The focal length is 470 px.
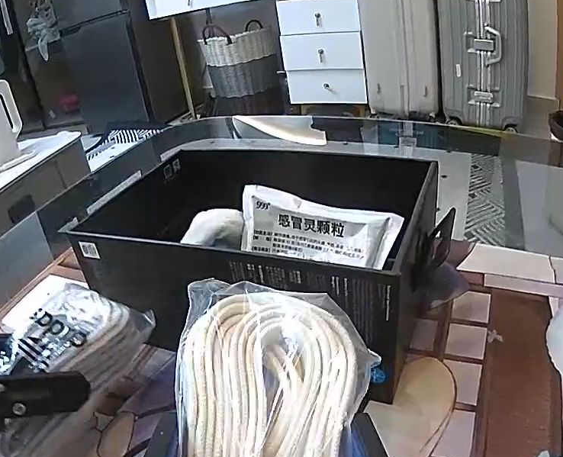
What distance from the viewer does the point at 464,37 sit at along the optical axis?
1.580 metres

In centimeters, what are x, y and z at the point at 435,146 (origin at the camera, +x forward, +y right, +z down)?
(51.4, 17.6, -9.8)

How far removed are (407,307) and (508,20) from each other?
5.589 ft

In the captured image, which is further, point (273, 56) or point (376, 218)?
point (273, 56)

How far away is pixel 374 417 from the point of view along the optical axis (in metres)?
0.199

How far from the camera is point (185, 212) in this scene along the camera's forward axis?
331mm

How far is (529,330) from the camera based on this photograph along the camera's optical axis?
0.767 ft

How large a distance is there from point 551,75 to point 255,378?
2373mm

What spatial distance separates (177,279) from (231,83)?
201.3 centimetres

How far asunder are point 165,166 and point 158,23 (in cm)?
219.4

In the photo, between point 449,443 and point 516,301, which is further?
point 516,301

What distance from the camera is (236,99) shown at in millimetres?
2132

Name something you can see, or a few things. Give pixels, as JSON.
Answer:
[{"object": "rope bag", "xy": [269, 402]}]

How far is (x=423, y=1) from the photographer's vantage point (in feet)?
5.204

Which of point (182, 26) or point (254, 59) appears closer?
point (254, 59)

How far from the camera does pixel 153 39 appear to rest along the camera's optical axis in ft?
7.184

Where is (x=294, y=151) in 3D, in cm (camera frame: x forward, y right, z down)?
(29.2, 0.8, -4.9)

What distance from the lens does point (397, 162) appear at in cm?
26.8
